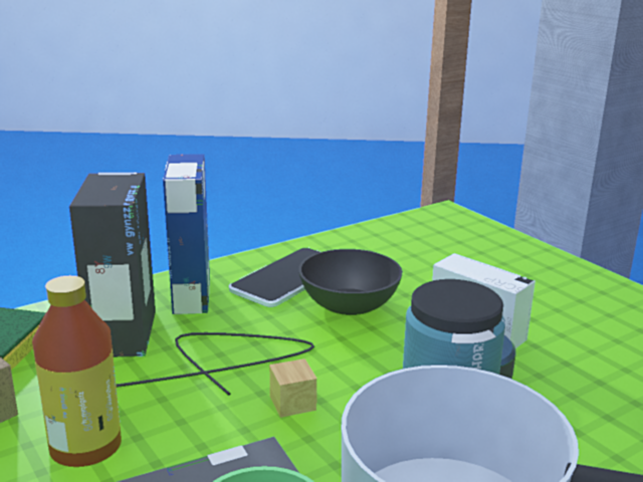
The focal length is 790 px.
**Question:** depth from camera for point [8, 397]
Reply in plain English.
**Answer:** Measured from the camera, point [8, 397] is 72.6 cm away.

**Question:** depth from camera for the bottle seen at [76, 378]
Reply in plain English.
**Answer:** Measured from the camera, the bottle seen at [76, 378] is 64.0 cm away.

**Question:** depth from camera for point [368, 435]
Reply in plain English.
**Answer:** Measured from the camera, point [368, 435] is 64.4 cm away.

